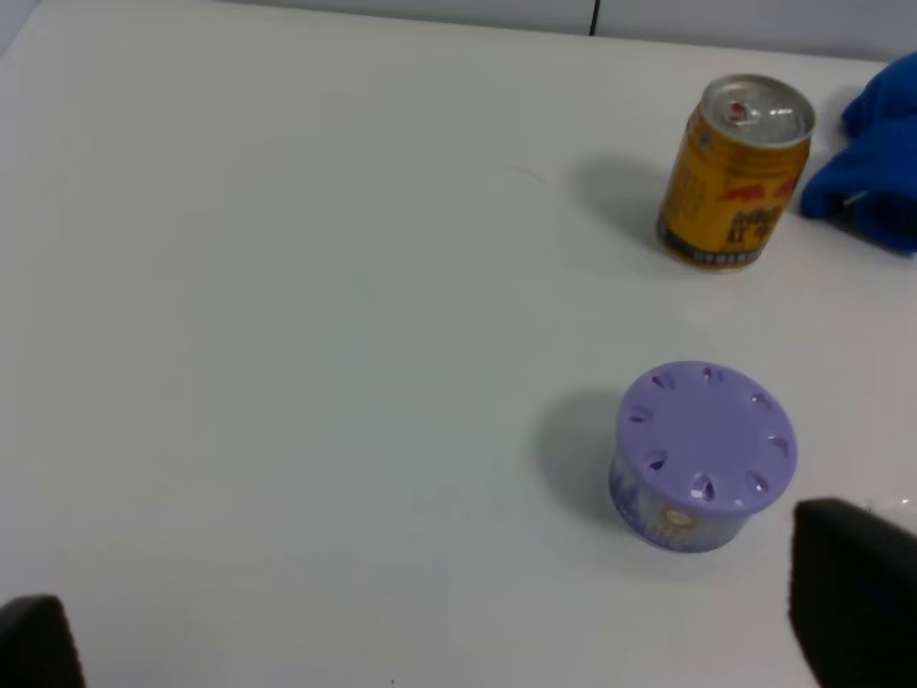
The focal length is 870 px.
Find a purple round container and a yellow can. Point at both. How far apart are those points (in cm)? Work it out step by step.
Purple round container: pixel (702, 453), depth ≈ 37.3 cm
Yellow can: pixel (734, 172), depth ≈ 46.9 cm
Difference across the image ≈ 14.4 cm
Depth difference = 46.9 - 37.3 = 9.6 cm
Total distance = √(difference across the image² + depth difference²) = √(14.4² + 9.6²) = 17.3 cm
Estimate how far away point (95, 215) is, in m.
0.51
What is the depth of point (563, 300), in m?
0.50
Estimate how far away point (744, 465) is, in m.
0.37
